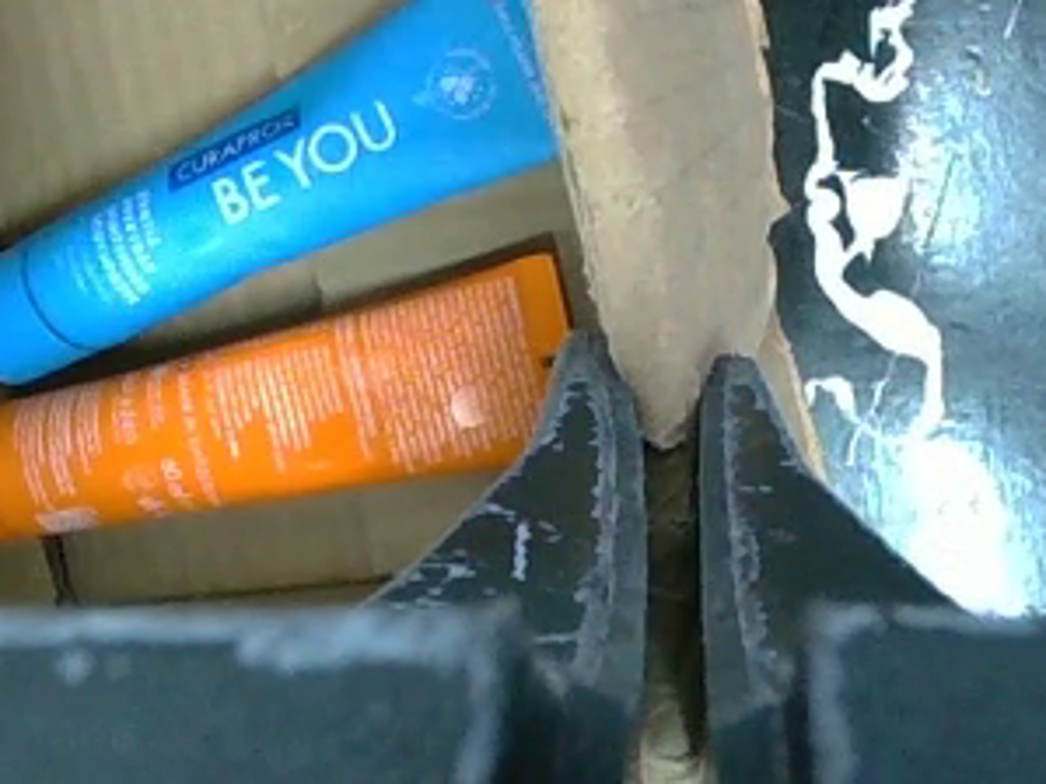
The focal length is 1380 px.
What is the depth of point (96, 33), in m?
0.301
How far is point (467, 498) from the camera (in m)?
0.305
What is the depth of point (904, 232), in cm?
30.5
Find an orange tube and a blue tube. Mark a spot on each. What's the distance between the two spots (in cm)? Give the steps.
Orange tube: pixel (418, 386), depth ≈ 28.2 cm
Blue tube: pixel (425, 113), depth ≈ 27.1 cm
Gap across the image ≈ 5.5 cm
Depth gap = 28.2 - 27.1 = 1.1 cm
Straight-line distance = √(gap across the image² + depth gap²) = √(5.5² + 1.1²) = 5.6 cm
